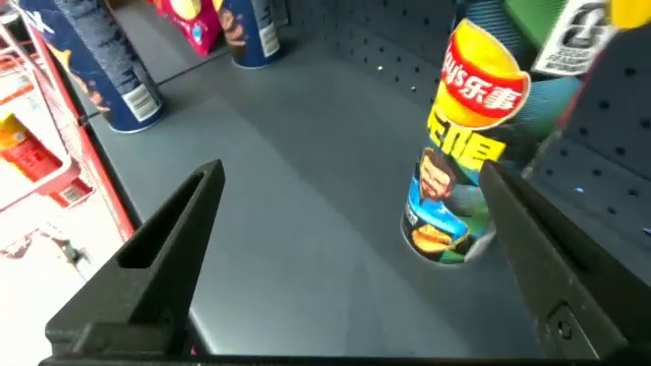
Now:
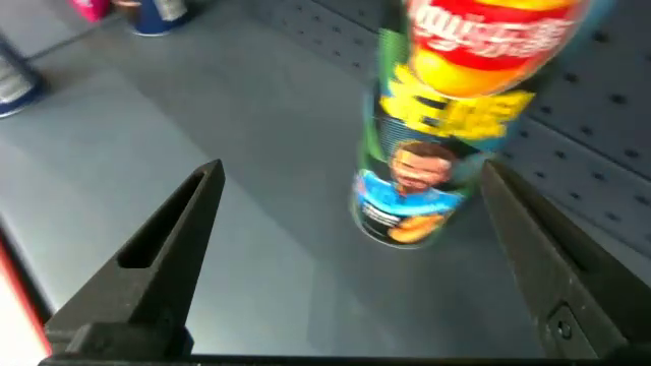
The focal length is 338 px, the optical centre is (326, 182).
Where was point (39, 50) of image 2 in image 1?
[165, 78]
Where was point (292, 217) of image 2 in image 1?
[369, 231]
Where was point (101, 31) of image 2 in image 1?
[211, 63]
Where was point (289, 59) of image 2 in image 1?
[367, 93]
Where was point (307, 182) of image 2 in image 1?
[383, 202]
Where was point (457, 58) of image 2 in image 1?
moved
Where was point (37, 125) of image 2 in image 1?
[162, 139]
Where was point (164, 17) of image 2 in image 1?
[265, 53]
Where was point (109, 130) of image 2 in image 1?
[217, 146]
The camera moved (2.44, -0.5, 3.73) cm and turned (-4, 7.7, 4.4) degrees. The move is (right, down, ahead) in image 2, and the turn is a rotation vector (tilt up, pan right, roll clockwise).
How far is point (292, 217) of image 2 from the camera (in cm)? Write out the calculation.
Same point in image 1: (369, 231)
Lens distortion: small
Without the rotation = (369, 231) rotated by (4, -7.7, -4.4) degrees = (326, 205)
Shift in x = 326 - 292 = 34 px
Pixels from centre = 326 - 326 = 0 px
Depth = (focal length * move right - pixels from centre * move ahead) / shift = (338 * 2.44 - 0 * 3.73) / 34 = (824.72 - 0) / 34 = 824.72 / 34 = 24.3 cm
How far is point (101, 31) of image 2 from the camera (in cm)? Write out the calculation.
Same point in image 1: (211, 63)
Lens distortion: small
Without the rotation = (211, 63) rotated by (4, -7.7, -4.4) degrees = (143, 39)
Shift in x = 143 - 101 = 42 px
Pixels from centre = 143 - 326 = -183 px
Depth = (focal length * move right - pixels from centre * move ahead) / shift = (338 * 2.44 - (-183) * 3.73) / 42 = (824.72 - (-682.59)) / 42 = 1507.31 / 42 = 35.9 cm
